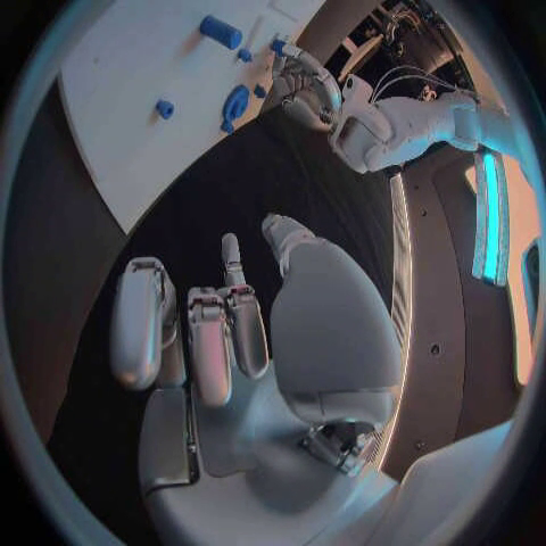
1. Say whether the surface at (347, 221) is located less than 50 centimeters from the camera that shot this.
no
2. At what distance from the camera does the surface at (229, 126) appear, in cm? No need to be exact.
23 centimeters
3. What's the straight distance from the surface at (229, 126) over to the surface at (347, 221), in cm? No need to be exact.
121 centimeters
